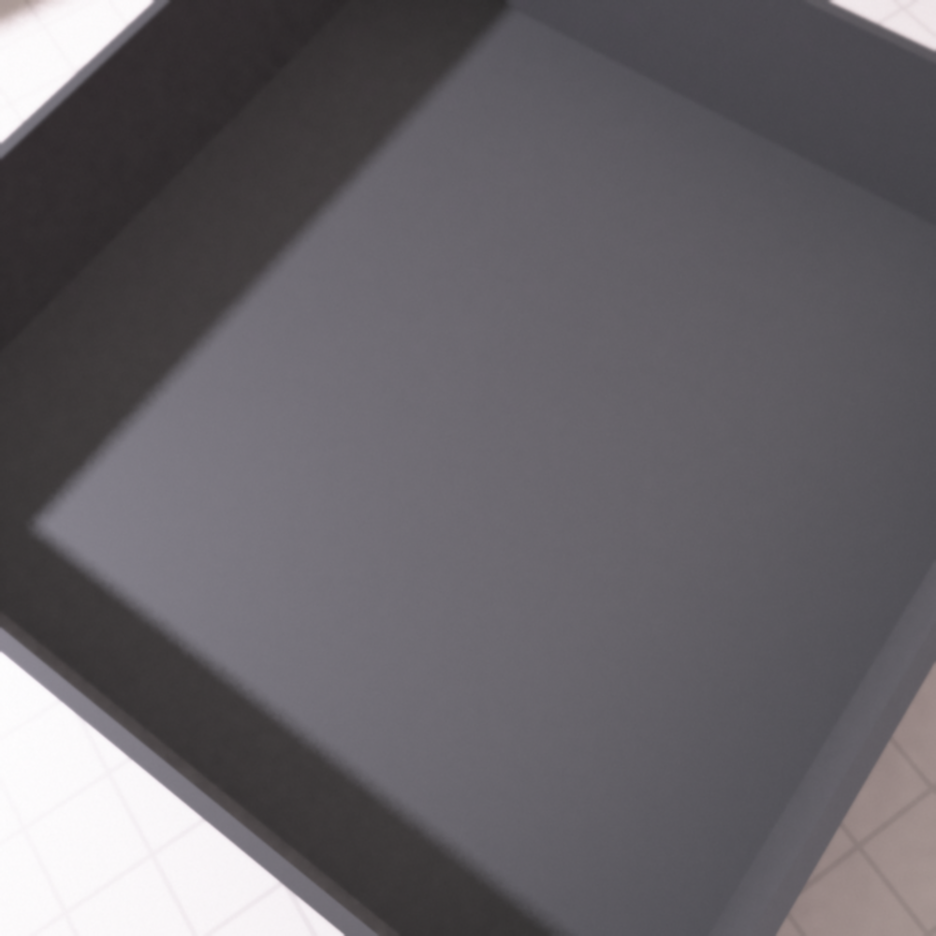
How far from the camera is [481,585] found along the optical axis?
246 mm

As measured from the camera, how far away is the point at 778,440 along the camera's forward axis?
25.7 cm

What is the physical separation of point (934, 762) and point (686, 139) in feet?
0.53

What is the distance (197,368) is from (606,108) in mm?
127

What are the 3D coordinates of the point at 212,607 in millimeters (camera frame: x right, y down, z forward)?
(-56, 31, 247)

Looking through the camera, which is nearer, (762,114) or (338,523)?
(338,523)

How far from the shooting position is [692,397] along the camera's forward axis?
26.2 centimetres

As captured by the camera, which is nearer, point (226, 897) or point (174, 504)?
point (226, 897)

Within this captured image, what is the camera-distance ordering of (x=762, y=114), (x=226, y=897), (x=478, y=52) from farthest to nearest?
(x=478, y=52)
(x=762, y=114)
(x=226, y=897)

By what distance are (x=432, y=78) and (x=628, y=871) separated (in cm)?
20.6

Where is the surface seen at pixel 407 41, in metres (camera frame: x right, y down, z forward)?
(-0.017, -0.117, 0.309)

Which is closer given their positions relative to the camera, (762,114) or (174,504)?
(174,504)

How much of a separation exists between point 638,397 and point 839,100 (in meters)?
0.09

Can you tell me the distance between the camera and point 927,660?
0.19m

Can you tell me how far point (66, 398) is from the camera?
269 mm

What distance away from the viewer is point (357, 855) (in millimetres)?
225

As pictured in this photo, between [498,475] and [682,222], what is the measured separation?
0.08 m

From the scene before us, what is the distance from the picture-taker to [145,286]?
0.28m

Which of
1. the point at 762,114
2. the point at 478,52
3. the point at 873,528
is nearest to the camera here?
the point at 873,528

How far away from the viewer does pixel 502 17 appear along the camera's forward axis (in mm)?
311

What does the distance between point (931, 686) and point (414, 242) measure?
6.21 inches

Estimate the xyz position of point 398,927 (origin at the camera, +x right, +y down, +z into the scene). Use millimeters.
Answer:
(-14, 89, 219)

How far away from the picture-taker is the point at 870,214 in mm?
280
